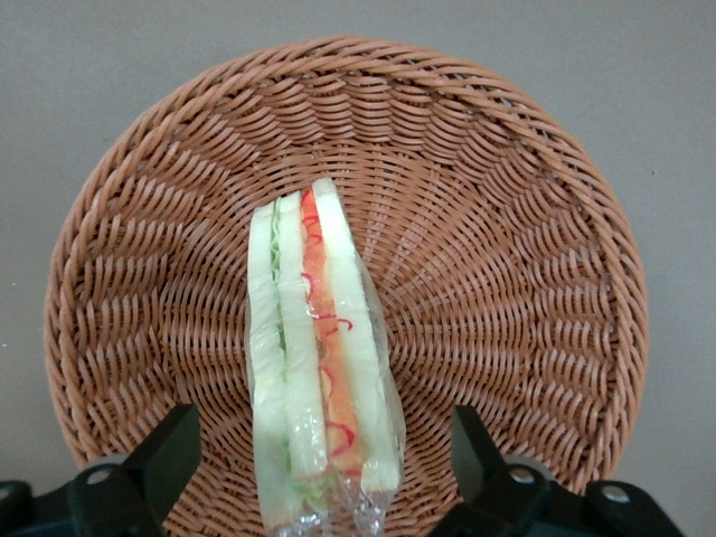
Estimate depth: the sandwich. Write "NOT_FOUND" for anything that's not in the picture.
16.0 centimetres

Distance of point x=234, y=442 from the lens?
25.9 centimetres

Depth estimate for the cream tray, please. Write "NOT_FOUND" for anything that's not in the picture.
NOT_FOUND

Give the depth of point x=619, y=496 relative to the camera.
9.4 centimetres

